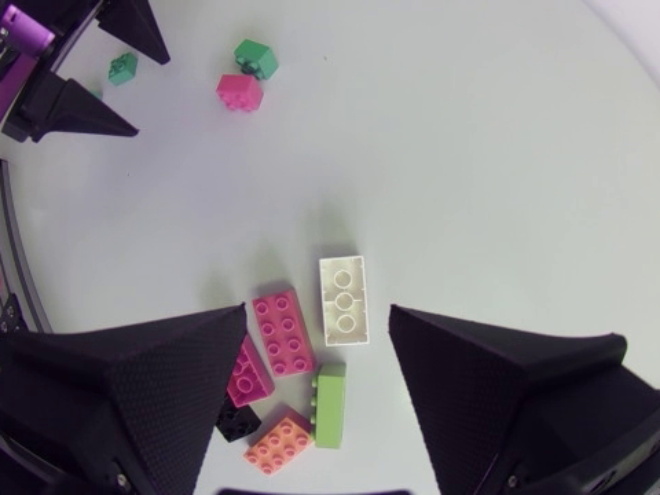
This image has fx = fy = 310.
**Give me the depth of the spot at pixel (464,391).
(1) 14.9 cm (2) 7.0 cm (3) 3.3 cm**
(2)

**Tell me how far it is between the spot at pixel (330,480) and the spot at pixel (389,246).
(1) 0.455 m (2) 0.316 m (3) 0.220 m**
(3)

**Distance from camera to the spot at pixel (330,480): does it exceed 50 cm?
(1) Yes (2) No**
(2)

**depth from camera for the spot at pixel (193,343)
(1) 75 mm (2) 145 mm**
(1)

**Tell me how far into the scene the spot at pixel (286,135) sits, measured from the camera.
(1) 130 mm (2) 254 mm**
(2)

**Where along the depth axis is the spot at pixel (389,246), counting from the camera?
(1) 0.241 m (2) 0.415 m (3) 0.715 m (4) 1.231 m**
(1)

